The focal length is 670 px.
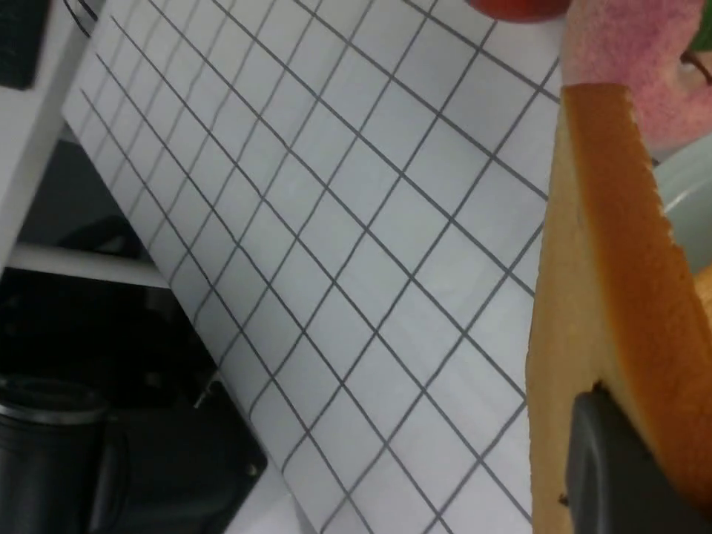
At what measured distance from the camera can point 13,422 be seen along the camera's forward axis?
374 millimetres

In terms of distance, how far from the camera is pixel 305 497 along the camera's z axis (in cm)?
43.0

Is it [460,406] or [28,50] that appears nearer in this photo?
[460,406]

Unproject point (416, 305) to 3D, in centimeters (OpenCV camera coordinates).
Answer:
(3.5, 2.2, 38.9)

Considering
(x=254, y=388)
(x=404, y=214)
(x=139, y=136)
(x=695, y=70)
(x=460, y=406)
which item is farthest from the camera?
(x=139, y=136)

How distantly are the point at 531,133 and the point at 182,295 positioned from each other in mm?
331

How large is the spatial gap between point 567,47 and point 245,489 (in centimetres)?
32.6

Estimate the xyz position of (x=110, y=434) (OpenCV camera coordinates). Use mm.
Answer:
(-138, 94, 384)

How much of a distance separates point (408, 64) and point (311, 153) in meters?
0.10

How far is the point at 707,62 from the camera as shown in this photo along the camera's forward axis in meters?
0.24

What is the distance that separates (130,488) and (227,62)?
352mm

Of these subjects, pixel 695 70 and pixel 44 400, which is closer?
pixel 695 70

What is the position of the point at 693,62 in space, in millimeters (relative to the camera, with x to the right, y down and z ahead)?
(121, -73, 239)

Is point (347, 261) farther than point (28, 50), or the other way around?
point (28, 50)

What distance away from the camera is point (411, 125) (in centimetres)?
41.6

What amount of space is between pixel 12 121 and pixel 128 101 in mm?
362

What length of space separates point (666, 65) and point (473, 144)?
14.7 cm

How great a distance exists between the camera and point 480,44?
38.9cm

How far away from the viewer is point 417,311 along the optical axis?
0.39 meters

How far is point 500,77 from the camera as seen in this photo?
374mm

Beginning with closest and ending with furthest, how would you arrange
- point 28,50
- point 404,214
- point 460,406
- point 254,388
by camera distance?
point 460,406 < point 404,214 < point 254,388 < point 28,50

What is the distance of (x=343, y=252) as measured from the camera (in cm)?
44.0

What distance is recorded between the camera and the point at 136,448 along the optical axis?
39.1 cm
